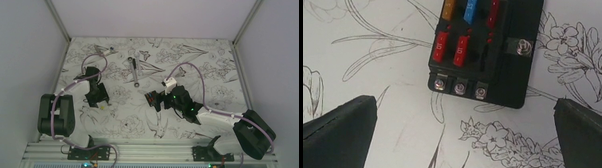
To be level with the fuse box @ (x=486, y=48), the gripper must still advance six centimetres.
Compared with the jaws, the fuse box @ (x=486, y=48) is off to the right.
